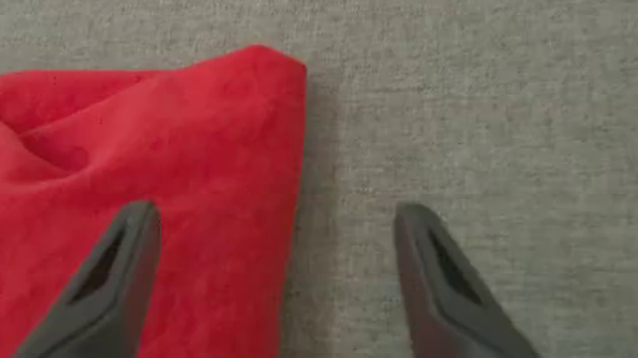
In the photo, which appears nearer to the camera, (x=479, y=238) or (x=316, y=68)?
(x=479, y=238)

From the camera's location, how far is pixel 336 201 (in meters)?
0.160

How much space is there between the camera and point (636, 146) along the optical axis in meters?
0.147

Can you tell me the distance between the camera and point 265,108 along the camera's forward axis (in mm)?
151

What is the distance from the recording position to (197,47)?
0.192 meters

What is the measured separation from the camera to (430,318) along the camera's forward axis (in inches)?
3.47

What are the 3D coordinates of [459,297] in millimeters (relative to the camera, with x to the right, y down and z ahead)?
(19, 16, 89)

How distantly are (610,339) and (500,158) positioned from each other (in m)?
0.046

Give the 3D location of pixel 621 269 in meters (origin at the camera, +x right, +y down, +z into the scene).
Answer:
(0.065, 0.019, 0.138)

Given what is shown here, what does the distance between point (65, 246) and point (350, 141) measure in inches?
3.00

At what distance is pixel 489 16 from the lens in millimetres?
170

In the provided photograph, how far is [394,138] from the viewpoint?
16.2 centimetres

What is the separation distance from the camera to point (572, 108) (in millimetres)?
154

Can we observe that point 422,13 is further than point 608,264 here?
Yes

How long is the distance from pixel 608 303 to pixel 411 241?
2.49 inches

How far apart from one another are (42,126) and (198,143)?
0.057 m

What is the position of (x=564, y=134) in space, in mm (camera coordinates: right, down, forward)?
(59, -11, 152)

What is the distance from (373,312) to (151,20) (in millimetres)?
123

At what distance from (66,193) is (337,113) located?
7.3 centimetres

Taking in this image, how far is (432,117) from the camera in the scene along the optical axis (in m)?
0.162
